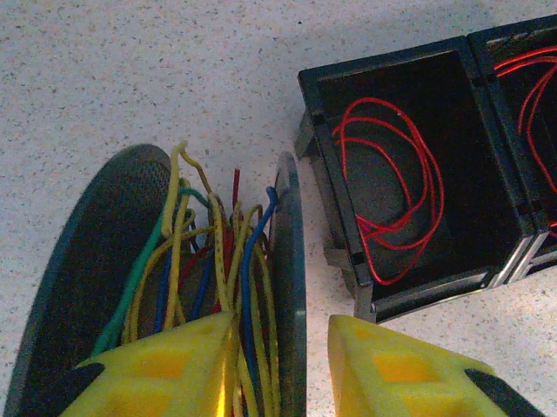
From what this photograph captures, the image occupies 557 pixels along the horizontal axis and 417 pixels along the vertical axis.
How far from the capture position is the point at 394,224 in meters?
0.266

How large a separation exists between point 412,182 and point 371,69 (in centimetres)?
11.0

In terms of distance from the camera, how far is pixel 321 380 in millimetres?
269

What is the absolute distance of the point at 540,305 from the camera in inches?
11.39

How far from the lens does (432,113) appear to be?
264 mm

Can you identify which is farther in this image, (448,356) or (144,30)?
(144,30)

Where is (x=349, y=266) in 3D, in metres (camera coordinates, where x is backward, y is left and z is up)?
(-0.212, -0.044, -0.036)

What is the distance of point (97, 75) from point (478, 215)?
327mm

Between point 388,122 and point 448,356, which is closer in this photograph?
point 448,356

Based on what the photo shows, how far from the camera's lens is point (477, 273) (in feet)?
0.804

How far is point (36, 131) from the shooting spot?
0.907 feet

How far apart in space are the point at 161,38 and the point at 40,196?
0.549ft

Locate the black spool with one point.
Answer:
(88, 261)

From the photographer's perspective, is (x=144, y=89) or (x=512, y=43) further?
(x=144, y=89)

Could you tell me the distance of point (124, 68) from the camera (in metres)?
0.288

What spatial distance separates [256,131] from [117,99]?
12.1 centimetres

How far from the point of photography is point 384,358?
0.071 metres

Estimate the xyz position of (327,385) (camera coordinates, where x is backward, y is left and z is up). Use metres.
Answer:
(-0.269, -0.039, -0.142)
